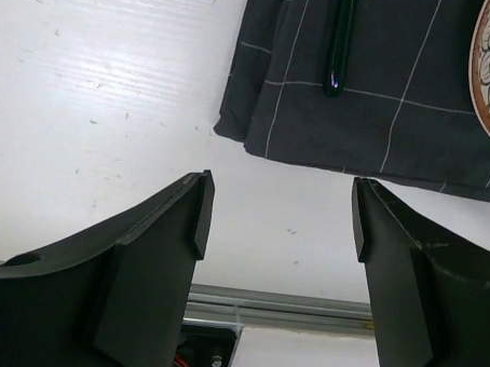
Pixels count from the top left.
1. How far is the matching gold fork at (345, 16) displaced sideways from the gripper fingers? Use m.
0.037 m right.
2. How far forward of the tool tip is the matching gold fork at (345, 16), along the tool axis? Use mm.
159 mm.
